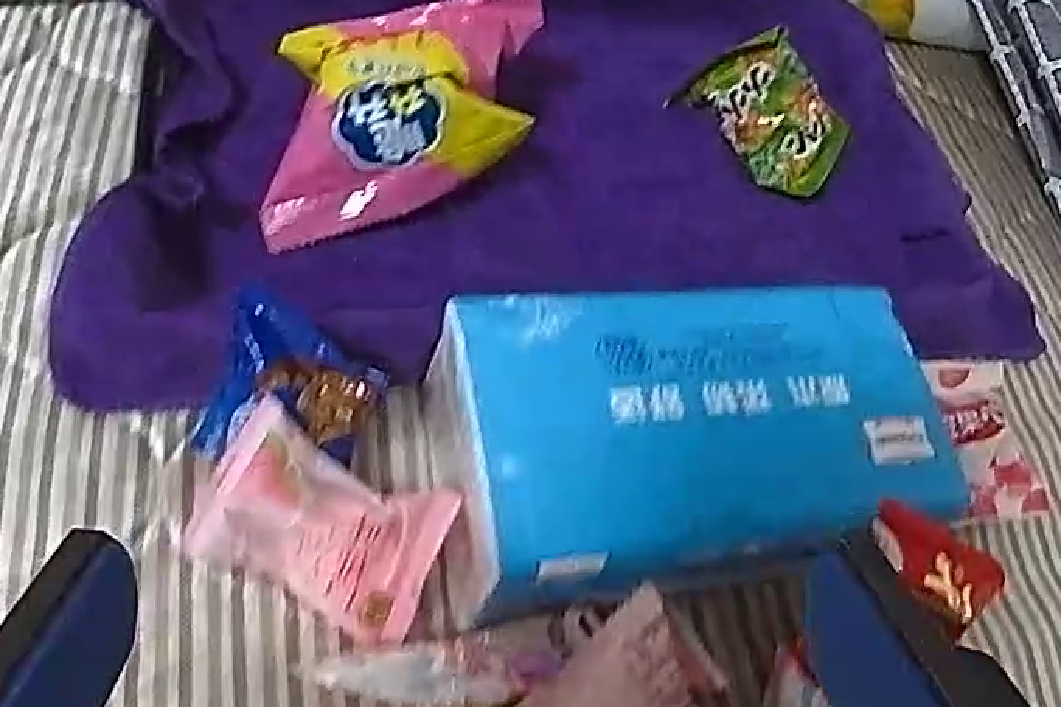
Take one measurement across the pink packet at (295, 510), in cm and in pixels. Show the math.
Actual span: about 6.8 cm
Endpoints: (214, 469), (429, 578)
Span in the image = sqrt((429 - 214)^2 + (578 - 469)^2) = 241 px
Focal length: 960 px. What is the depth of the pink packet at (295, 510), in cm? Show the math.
Depth = focal length * actual span / span in the image = 960 * 6.8 / 241 = 27.1 cm
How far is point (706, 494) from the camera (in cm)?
25.0
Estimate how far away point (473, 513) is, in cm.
25.4
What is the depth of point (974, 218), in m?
0.43
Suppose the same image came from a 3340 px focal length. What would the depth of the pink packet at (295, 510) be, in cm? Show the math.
Depth = focal length * actual span / span in the image = 3340 * 6.8 / 241 = 94.2 cm
